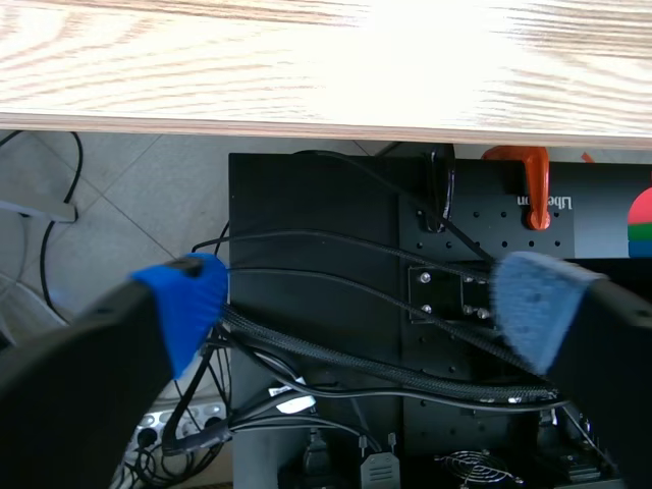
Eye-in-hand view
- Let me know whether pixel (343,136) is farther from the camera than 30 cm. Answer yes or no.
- No.
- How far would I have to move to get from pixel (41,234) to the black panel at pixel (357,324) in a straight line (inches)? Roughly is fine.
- 31 in.
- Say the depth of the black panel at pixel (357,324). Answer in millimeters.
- 382 mm.
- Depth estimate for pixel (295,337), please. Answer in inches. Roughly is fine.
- 14 in.
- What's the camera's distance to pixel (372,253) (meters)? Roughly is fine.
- 0.39 m.
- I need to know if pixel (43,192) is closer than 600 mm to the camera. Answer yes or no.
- No.
